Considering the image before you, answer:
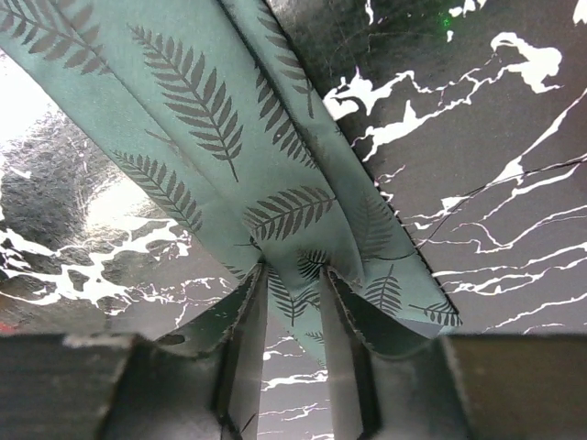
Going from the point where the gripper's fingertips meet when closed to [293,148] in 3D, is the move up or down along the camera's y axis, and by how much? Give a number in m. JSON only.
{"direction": "up", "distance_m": 0.043}

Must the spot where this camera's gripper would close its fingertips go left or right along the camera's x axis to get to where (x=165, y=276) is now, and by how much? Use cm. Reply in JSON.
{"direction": "left", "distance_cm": 5.8}

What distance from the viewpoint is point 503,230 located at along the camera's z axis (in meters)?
0.132

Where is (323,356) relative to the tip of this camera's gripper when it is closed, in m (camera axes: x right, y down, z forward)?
(0.016, 0.053, 0.046)

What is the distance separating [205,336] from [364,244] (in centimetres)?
7.9

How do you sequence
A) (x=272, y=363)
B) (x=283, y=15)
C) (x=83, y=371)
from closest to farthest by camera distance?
(x=83, y=371), (x=283, y=15), (x=272, y=363)

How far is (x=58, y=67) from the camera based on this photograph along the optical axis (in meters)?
0.099

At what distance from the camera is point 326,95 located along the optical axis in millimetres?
102

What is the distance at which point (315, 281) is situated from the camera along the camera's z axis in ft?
0.500

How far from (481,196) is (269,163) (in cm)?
7.3

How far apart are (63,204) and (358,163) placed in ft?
0.369

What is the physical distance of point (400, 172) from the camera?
0.118 meters

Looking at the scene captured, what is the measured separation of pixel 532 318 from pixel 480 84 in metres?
0.126

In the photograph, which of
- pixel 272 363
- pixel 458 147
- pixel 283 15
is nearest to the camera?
pixel 283 15

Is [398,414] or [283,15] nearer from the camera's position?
[398,414]

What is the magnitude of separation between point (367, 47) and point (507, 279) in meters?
0.114

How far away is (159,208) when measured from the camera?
13.5 centimetres

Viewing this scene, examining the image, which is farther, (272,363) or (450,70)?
(272,363)

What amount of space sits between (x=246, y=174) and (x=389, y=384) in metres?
0.084

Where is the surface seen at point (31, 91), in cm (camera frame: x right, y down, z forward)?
(-7.9, -4.0, 10.6)

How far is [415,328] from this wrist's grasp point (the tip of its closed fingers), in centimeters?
7.3

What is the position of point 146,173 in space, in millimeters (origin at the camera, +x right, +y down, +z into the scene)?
(-52, -17, 123)

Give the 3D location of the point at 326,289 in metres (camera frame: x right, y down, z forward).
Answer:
(0.010, 0.021, 0.118)

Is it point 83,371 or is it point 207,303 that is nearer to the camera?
point 83,371

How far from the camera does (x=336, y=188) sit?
0.398ft

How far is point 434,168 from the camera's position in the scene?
0.379 feet

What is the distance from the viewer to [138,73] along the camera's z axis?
0.099 m
